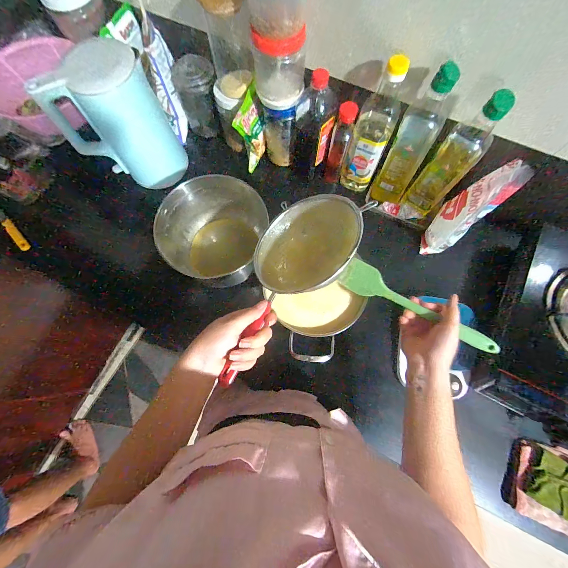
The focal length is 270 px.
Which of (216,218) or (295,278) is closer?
(295,278)

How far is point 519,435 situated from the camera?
1.707ft

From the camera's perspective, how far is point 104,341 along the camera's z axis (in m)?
1.141

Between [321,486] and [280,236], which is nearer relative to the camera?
[321,486]

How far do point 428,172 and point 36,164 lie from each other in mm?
903

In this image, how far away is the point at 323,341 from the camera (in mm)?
514

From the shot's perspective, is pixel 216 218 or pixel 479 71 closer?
pixel 479 71

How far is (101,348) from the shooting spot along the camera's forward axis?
1.144 metres

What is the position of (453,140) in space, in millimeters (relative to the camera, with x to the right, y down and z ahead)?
(317, -268, 499)

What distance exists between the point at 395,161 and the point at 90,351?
1.270 metres

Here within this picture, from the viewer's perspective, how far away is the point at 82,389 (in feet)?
3.518

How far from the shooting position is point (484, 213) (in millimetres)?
568

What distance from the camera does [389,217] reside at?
2.139 ft

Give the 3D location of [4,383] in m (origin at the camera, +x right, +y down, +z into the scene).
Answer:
(-0.864, 0.306, 0.825)

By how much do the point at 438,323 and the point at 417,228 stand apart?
1.047 feet

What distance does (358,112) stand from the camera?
1.723ft

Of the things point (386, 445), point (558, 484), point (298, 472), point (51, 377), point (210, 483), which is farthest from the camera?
point (51, 377)

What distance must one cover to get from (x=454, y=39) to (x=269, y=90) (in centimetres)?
31.9

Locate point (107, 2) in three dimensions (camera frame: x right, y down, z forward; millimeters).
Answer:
(-384, -613, 583)

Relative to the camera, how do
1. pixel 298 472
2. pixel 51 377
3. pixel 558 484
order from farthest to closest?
pixel 51 377 → pixel 558 484 → pixel 298 472

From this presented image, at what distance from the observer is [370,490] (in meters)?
0.237

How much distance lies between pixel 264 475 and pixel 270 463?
1.4 cm

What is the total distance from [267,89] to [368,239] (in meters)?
0.401
